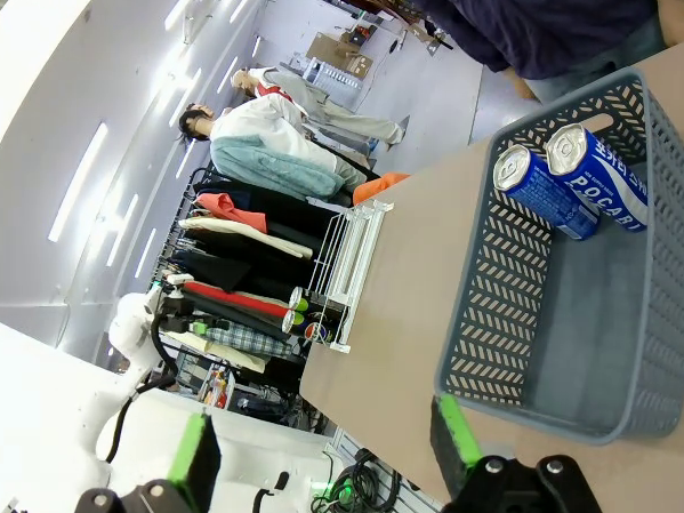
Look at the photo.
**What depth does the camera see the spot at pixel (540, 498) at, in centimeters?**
8.5 centimeters

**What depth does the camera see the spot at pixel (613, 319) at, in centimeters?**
36.0 centimeters

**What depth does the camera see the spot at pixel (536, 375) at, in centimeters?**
43.7 centimeters

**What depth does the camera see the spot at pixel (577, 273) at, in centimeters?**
43.8 centimeters

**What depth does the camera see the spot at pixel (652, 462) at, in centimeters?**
27.3 centimeters

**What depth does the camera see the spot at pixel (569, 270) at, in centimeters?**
45.3 centimeters

